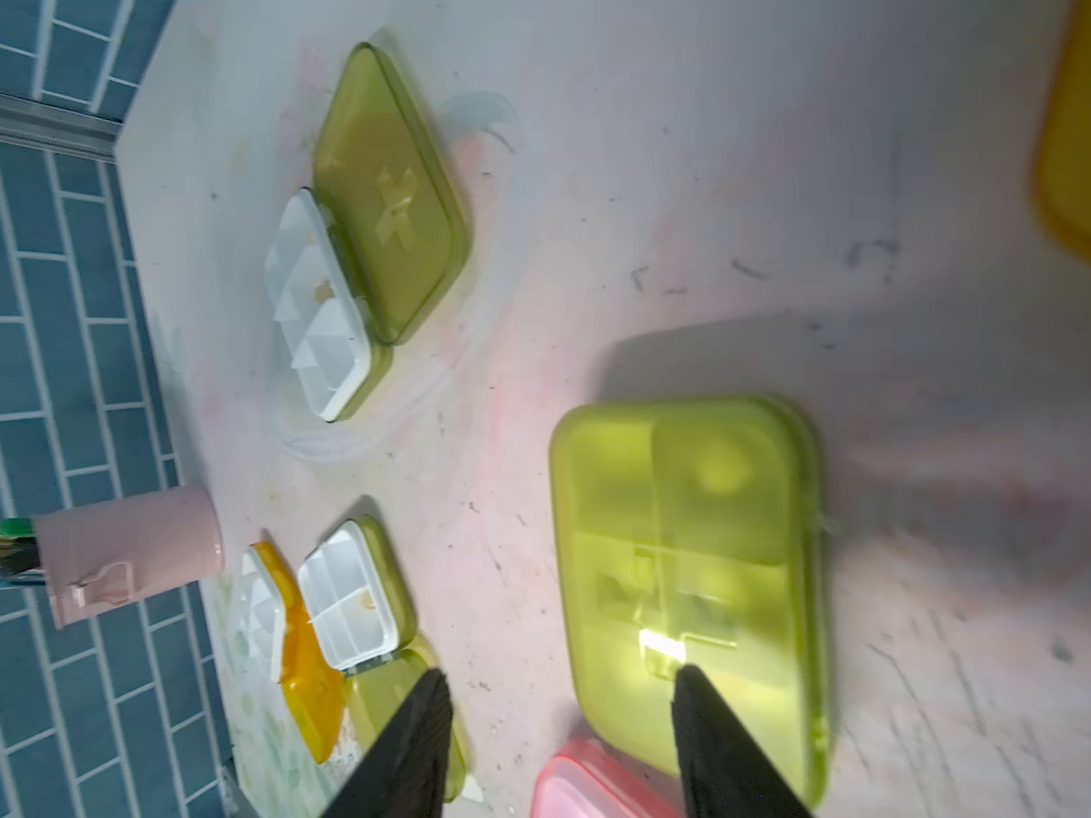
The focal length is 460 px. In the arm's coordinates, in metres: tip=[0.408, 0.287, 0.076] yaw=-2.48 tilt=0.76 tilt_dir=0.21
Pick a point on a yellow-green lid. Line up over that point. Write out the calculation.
Yellow-green lid: pixel (386, 191)
Going straight down, the gripper lands at: (647, 602)
Offset right in the picture ≈ -0.129 m
Offset up in the picture ≈ 0.123 m
Picture right, in the arm's axes = (cos(yaw), sin(yaw)) = (cos(-2.48), sin(-2.48)) = (-0.789, -0.614)
Picture up, in the arm's axes = (-sin(yaw), cos(yaw)) = (0.614, -0.789)
Move = offset right × picture right + offset up × picture up = -0.129 × (-0.789, -0.614) + 0.123 × (0.614, -0.789) = (0.177, -0.018) m
New position = tip + move = (0.408, 0.287) + (0.177, -0.018) = (0.585, 0.269) m
Distance to move = √(0.177² + (-0.018)²) = 0.178 m
Already lined up (within 0.02 m)? 0.178 ≥ 0.02, so no
